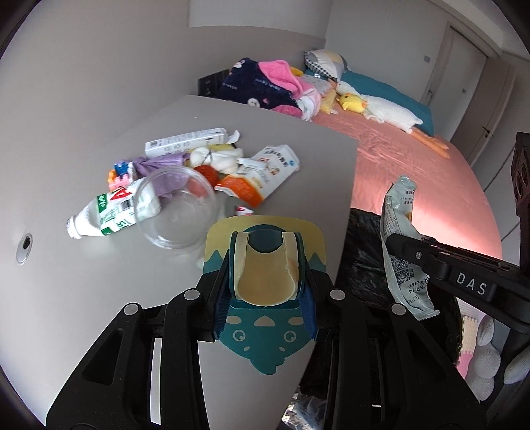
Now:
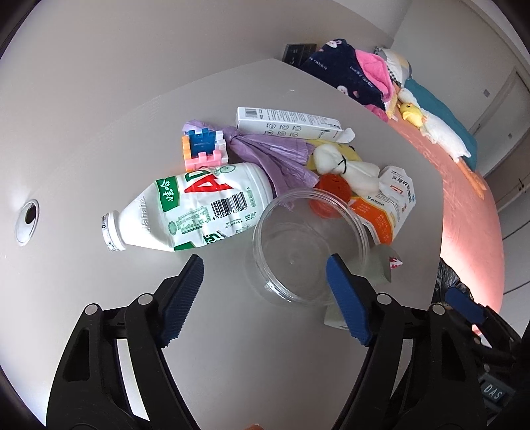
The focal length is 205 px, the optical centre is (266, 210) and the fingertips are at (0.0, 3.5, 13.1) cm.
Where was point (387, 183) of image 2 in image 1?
[256, 158]
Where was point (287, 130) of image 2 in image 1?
[180, 147]
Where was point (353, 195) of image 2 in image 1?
[222, 175]
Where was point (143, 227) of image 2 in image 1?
[87, 222]
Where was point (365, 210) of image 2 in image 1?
[228, 182]
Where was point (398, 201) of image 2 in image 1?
[258, 167]
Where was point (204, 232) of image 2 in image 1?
[116, 220]
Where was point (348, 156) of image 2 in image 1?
[218, 149]
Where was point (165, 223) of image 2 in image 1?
[99, 219]
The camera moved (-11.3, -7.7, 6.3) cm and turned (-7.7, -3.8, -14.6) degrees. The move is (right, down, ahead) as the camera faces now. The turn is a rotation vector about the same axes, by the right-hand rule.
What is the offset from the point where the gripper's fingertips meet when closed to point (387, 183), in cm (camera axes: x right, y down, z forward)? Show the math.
Match in image 1: (256, 158)
Lens distortion: too large to triangulate
Depth by eye ≈ 21.0 cm
Right of the camera ≈ 14.4 cm
Down from the camera ≈ -3.3 cm
Offset = (right, down, depth) − fingertips = (14.4, -3.3, 21.0) − (0.0, 3.5, 13.1) = (14.4, -6.8, 7.9) cm
Would the fingertips close on that exact spot? no
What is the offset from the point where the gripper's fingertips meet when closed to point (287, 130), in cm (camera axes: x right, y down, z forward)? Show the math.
Match in image 1: (180, 147)
Lens distortion: too large to triangulate
Depth by eye ≈ 23.7 cm
Right of the camera ≈ 2.6 cm
Down from the camera ≈ -10.0 cm
Offset = (right, down, depth) − fingertips = (2.6, -10.0, 23.7) − (0.0, 3.5, 13.1) = (2.6, -13.5, 10.6) cm
Would the fingertips close on that exact spot? no
